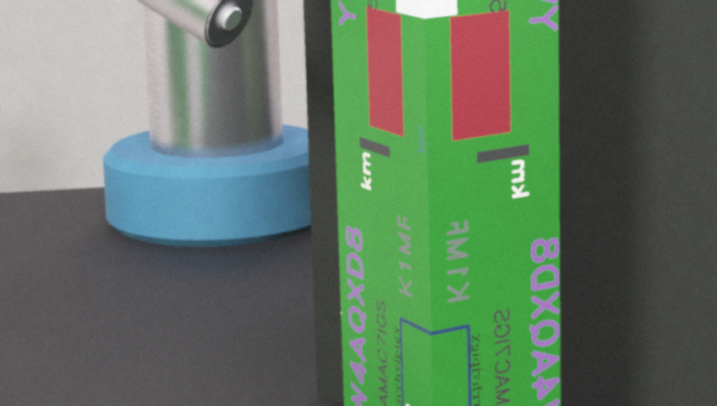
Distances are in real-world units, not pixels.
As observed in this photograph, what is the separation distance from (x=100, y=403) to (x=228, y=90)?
0.749 ft

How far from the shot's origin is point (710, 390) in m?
0.56

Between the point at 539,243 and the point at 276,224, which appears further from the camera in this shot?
the point at 276,224

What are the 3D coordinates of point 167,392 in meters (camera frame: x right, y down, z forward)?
(-0.065, 0.064, 0.686)

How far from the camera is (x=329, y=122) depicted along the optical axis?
0.65 m

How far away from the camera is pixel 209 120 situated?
87.4cm

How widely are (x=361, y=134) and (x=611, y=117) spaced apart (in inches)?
3.46

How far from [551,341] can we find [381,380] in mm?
45

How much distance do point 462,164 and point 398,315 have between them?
45 millimetres

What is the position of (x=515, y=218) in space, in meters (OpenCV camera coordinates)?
(0.039, 0.004, 0.503)

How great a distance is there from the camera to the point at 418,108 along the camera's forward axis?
0.49 metres

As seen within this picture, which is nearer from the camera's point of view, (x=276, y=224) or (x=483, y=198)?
(x=483, y=198)

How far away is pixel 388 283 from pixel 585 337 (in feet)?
0.32

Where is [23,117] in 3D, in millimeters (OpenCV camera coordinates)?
(-652, -165, 3938)

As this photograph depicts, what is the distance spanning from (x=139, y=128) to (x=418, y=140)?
336.6 centimetres

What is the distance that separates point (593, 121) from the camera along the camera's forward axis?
1.876ft

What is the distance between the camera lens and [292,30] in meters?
3.64

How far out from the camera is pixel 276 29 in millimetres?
887

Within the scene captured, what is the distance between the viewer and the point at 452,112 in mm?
488

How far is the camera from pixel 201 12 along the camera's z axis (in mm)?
520
